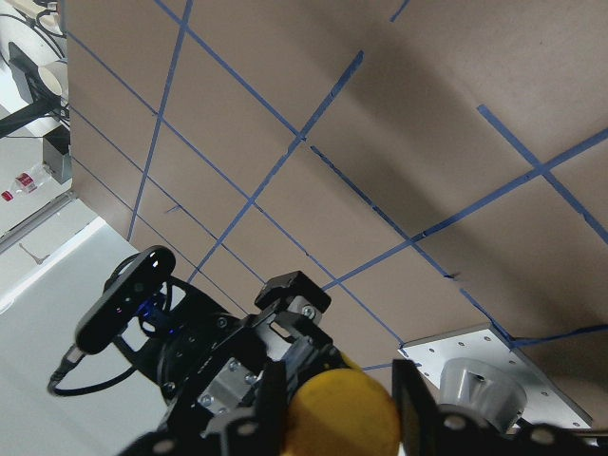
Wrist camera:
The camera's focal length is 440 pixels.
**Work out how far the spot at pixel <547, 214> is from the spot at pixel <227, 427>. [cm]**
52.5 cm

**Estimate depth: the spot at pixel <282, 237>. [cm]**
89.5 cm

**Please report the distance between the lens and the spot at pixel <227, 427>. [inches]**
4.5 in

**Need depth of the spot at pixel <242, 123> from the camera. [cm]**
72.2 cm

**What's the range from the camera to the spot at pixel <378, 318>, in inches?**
35.5 in

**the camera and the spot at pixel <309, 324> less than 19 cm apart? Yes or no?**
no

